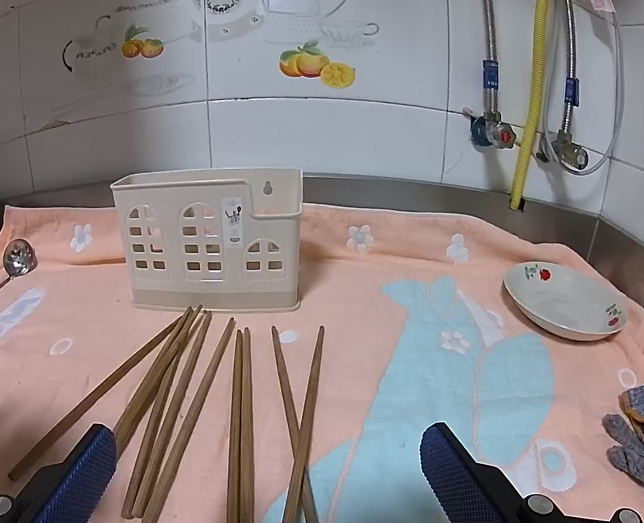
> Point to a peach towel.
(387, 395)
> Depth reading at the cream utensil holder? (in inches) No need to be exact. Leave out the unit.
14
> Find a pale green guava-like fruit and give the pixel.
no pale green guava-like fruit in view
> Which is nearer in depth, the spot at (88, 224) or the spot at (483, 411)?
spot at (483, 411)
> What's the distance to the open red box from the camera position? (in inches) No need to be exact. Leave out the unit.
not in this picture
> How far into the scene is the small dish, counting from the camera? (in inches) No need to be exact. Leave out the unit.
17
> What is the true 3D distance from the spot at (401, 24) to the spot at (240, 84)? (in inches) No need to be exact. Leave out the unit.
9
